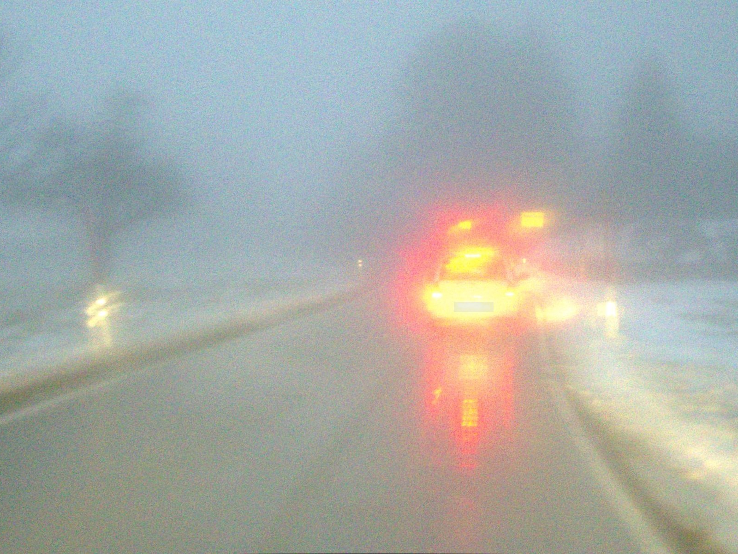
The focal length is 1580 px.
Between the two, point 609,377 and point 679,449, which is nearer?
point 679,449

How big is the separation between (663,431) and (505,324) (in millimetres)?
12951

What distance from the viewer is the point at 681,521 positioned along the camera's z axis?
30.3ft

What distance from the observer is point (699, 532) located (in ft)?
29.2

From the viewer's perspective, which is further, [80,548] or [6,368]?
[6,368]

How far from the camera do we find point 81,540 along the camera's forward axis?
8211 millimetres

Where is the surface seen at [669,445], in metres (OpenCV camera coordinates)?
(2.44, 1.36, 12.86)

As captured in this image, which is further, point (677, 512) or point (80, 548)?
point (677, 512)

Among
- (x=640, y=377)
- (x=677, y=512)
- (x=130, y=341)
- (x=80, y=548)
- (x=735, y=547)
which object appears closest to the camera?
(x=80, y=548)

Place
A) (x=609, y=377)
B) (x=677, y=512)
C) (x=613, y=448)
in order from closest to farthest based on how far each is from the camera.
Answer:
1. (x=677, y=512)
2. (x=613, y=448)
3. (x=609, y=377)

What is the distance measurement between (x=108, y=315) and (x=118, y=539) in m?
13.0

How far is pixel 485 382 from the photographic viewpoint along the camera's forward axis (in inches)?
1042

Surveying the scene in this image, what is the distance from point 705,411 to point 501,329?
40.8 feet

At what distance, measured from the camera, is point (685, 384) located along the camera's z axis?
626 inches

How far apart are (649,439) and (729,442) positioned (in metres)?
1.21

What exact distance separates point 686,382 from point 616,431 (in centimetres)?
261

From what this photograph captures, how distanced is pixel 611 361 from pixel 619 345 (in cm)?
87

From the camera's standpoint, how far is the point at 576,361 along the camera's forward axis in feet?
68.9

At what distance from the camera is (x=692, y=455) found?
12059 millimetres

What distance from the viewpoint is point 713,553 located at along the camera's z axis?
8.38 meters

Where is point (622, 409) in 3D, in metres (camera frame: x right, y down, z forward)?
(2.43, 1.27, 15.19)

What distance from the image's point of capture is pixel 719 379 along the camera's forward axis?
1667 centimetres

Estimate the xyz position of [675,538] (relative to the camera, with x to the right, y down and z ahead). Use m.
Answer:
(1.67, 1.42, 8.65)
